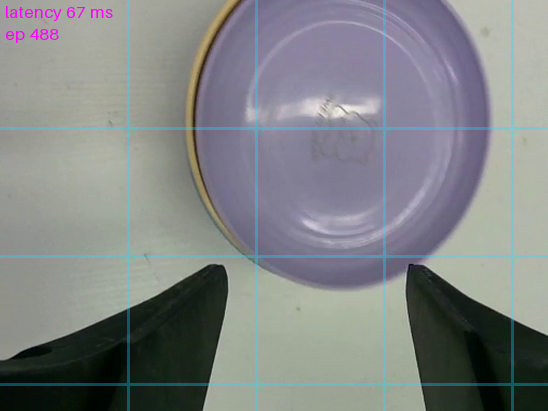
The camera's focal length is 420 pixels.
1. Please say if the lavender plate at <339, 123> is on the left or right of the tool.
right
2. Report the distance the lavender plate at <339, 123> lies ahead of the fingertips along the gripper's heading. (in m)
0.147
